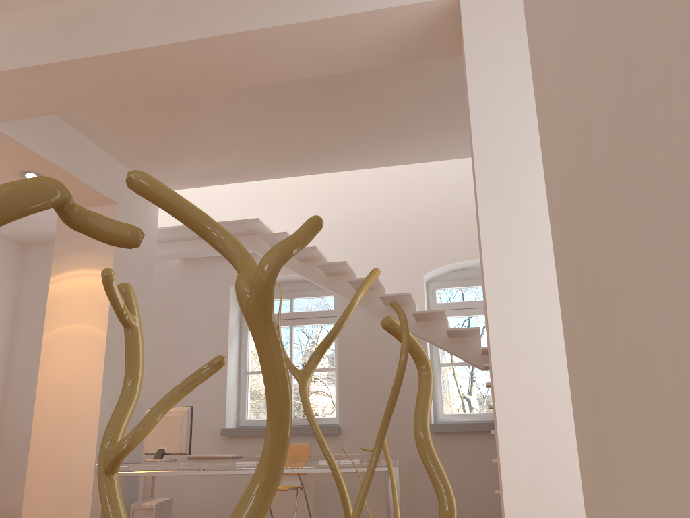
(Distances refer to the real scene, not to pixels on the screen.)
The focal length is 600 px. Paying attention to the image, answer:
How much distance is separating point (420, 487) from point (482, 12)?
4741 millimetres

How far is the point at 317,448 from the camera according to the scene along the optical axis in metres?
6.40

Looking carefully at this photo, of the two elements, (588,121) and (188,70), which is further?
(188,70)

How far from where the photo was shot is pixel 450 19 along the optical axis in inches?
122

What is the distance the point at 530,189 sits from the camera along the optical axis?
8.54 ft

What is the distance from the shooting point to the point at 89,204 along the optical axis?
18.0 ft

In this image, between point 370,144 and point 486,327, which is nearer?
point 486,327

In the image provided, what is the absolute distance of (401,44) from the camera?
130 inches

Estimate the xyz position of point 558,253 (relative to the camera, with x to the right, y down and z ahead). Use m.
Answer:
(0.15, 0.00, 0.41)

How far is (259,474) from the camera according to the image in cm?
33

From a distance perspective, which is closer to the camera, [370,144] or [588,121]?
[588,121]

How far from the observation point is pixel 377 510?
6.10m

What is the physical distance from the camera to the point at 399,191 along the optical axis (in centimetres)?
698

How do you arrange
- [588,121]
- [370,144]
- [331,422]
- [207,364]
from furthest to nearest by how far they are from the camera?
1. [331,422]
2. [370,144]
3. [207,364]
4. [588,121]

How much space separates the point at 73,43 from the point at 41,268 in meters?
5.17

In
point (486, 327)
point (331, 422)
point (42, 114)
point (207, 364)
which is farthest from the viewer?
point (331, 422)

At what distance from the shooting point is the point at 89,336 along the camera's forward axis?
5178mm

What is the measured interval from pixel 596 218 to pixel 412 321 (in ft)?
18.5

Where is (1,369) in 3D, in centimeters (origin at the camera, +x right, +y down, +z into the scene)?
(-425, 137, 739)

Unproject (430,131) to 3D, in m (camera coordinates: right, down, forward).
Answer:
(0.73, -1.09, 5.10)

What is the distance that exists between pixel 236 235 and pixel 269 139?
1.61 meters

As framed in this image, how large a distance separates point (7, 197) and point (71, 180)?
17.1 feet

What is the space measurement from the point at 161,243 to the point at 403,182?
286 centimetres
